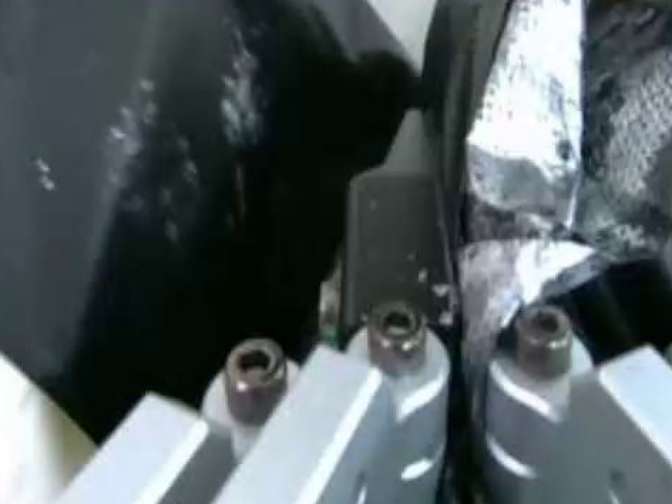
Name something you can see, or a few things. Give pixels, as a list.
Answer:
- bag (668,73)

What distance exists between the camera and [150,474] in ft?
0.271

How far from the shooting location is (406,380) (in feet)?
0.332

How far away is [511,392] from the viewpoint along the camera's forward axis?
0.325 feet

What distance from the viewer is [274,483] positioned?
0.077 metres
